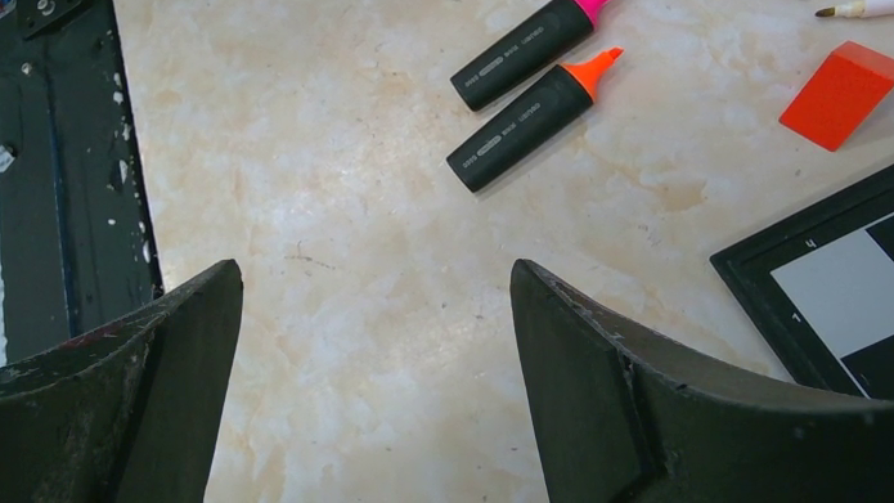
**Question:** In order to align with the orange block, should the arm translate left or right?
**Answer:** Right.

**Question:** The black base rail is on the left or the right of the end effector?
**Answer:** Left.

